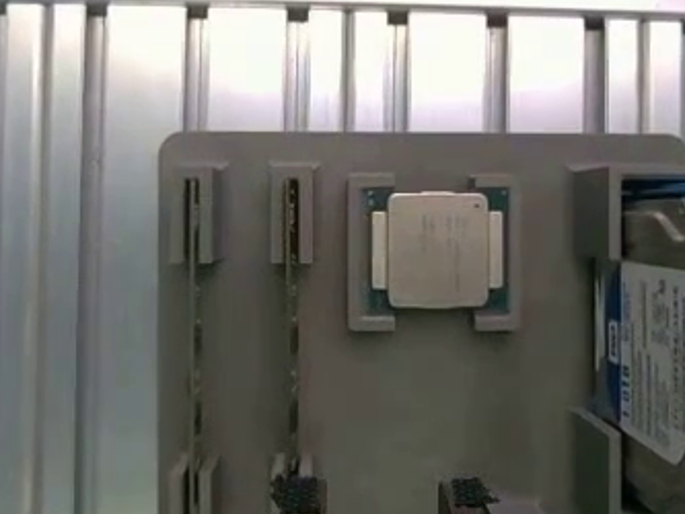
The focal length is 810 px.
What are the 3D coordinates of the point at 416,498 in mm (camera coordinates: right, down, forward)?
(29, 93, 319)

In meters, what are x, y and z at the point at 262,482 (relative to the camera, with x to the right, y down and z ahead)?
(-0.031, 0.085, 0.315)

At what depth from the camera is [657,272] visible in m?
0.256

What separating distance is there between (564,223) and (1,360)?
22.7 cm

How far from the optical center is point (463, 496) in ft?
0.432

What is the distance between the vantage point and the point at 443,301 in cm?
30.2

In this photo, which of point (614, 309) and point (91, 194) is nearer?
point (614, 309)

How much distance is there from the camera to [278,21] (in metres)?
0.317

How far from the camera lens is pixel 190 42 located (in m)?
0.319

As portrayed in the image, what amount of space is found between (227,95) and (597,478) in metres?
0.199

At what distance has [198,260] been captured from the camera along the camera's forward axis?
29.1 cm

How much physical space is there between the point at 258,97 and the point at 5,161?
0.338 ft

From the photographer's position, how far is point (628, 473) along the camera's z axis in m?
0.281

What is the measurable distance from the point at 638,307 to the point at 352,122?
127 millimetres

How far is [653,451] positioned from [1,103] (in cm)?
27.0

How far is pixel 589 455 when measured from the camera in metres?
0.303

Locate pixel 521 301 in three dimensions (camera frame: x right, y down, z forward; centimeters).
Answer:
(6.9, 1.7, 31.6)

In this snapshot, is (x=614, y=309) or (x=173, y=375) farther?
(x=173, y=375)

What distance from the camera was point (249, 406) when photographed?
1.032 feet

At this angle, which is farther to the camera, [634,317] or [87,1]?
[87,1]

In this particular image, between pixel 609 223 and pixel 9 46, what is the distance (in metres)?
0.238
